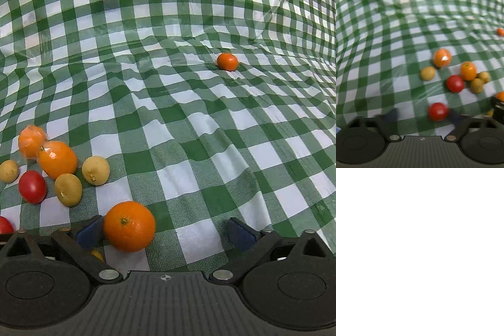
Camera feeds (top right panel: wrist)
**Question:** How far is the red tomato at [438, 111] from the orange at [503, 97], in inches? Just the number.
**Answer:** 5

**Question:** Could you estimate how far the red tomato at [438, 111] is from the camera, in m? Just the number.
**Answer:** 0.14

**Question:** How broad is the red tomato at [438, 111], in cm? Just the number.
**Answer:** 3

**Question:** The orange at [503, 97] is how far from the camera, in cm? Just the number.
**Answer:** 14

